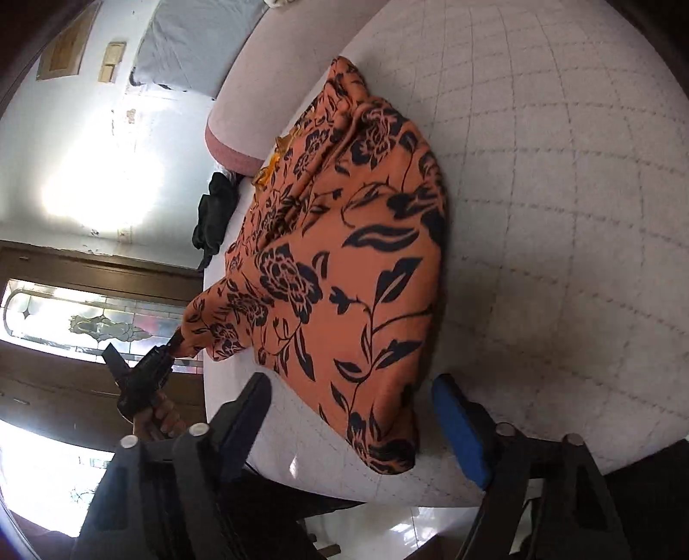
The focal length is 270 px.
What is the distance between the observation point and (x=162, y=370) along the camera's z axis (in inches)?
13.79

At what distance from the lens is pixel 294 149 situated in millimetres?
335

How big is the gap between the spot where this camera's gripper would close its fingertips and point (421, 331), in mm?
41

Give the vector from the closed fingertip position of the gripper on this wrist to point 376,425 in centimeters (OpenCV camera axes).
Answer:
(1.3, 2.9, 0.3)

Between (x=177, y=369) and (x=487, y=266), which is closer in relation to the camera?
(x=487, y=266)

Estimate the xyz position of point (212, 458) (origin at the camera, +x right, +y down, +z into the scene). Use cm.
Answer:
(-4.1, 4.7, 6.3)

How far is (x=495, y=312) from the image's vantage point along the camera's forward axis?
11.0 cm

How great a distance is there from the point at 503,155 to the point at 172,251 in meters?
1.597

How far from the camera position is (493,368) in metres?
0.107

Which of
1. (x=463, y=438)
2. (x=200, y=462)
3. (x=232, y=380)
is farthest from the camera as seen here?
(x=232, y=380)

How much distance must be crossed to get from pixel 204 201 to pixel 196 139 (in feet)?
1.101

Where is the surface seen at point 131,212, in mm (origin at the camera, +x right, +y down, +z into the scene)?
(-1087, -452, 934)

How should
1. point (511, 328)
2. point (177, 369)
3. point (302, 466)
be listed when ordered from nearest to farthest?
point (511, 328), point (302, 466), point (177, 369)

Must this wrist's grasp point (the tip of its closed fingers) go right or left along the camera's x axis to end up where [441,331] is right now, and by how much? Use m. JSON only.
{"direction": "right", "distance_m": 0.047}

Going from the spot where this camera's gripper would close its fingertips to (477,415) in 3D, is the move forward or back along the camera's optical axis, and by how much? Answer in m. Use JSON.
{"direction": "back", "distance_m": 0.048}

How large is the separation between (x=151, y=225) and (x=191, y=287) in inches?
16.56

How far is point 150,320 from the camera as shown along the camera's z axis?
1.078 metres

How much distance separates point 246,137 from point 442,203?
2.126ft

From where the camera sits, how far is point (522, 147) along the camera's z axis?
0.323 feet

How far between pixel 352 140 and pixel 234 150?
0.542 m

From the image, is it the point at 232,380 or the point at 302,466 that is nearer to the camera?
the point at 302,466

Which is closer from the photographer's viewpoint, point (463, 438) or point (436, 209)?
point (463, 438)

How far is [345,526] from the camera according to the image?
88.9cm

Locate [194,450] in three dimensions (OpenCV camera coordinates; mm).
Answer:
(-46, 44, 61)

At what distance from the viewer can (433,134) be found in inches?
5.99

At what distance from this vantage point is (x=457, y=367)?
12.2 cm

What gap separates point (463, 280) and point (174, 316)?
1427 millimetres
